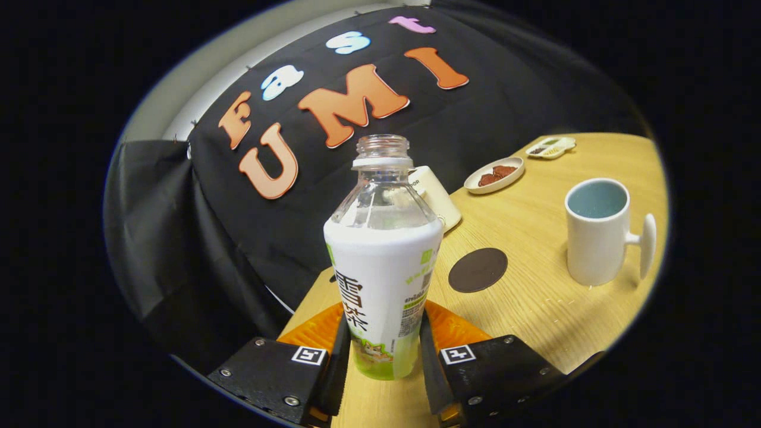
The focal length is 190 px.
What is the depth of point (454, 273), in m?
0.288
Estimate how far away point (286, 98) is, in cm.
57.4
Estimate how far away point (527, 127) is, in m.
0.555
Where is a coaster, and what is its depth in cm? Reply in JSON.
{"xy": [478, 270], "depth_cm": 25.8}
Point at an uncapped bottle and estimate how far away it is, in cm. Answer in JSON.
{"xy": [383, 279], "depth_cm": 8.1}
